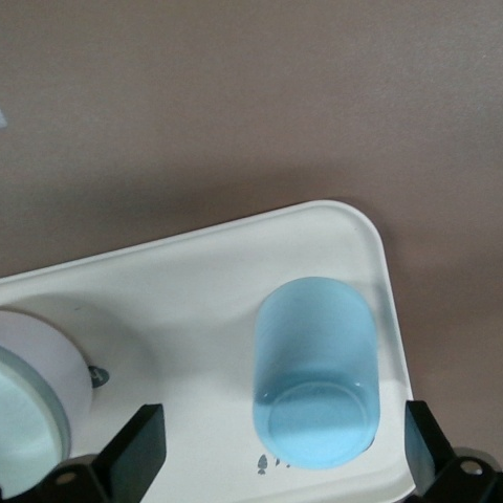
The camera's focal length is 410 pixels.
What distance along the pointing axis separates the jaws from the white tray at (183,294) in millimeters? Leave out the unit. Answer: 86
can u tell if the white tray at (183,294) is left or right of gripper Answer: left
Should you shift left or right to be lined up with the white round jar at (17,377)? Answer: left
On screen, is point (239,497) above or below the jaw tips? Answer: below
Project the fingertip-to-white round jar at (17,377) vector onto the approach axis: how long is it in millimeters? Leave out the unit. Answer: 32
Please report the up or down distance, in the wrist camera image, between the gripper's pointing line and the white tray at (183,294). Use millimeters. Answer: 31 up
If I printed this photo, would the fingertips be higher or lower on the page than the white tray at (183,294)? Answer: lower
